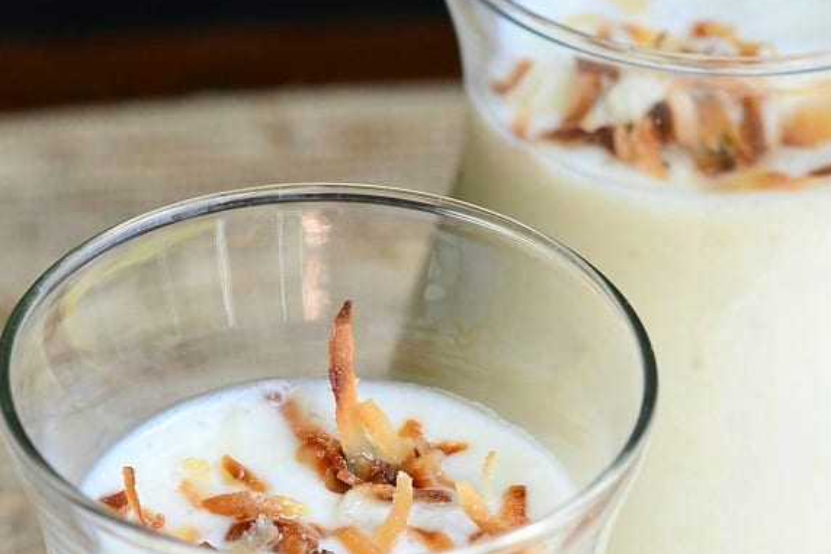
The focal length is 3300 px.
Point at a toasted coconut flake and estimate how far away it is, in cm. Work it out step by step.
Position in the image: (346, 386)
Opposite edges: (345, 301), (352, 467)
Size in pixels = √((352 - 345)² + (467 - 301)²) = 166 px
True size ≈ 1.8 cm
Depth = focal length × true size / size in pixels = 3300 × 1.8 / 166 = 35.8 cm
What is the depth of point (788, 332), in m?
0.404
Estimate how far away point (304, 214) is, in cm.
37.2
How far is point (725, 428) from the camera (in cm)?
40.6
